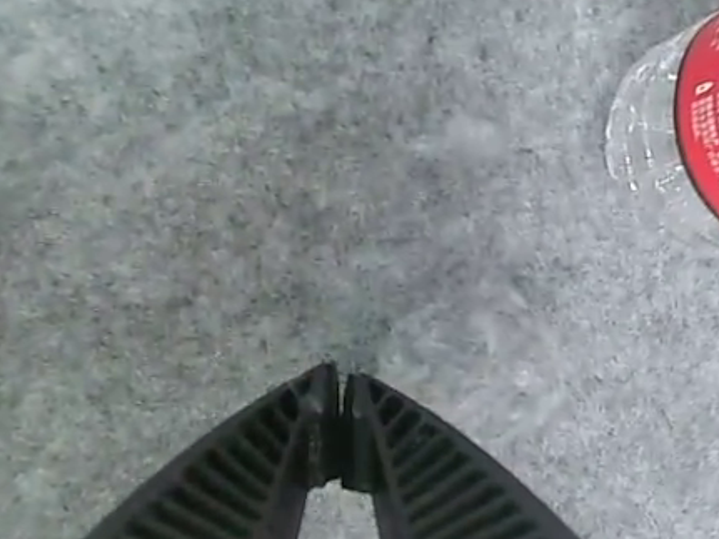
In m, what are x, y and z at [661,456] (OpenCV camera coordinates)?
(0.086, 0.053, 0.216)

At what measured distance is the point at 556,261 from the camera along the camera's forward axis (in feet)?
0.69

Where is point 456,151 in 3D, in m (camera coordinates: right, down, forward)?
(0.026, -0.032, 0.203)

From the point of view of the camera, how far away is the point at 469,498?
99 mm

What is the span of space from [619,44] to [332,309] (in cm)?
11.3

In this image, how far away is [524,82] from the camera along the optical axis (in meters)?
0.21

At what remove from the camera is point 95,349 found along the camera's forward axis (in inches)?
7.07

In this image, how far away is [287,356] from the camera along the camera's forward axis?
190 millimetres

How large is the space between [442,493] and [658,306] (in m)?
0.14

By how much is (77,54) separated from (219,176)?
4.2 centimetres

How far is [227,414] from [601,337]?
0.10 meters

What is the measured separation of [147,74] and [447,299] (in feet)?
0.31

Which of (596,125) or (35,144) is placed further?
(596,125)

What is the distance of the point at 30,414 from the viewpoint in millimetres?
176

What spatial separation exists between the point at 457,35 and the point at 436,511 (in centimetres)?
14.2

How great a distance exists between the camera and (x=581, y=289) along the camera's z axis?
0.21m

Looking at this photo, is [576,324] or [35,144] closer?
[35,144]

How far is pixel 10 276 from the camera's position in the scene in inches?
6.89

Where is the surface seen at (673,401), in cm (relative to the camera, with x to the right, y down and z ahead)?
(9.0, 3.8, 21.7)

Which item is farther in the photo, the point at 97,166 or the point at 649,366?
the point at 649,366

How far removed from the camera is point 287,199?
0.627 feet
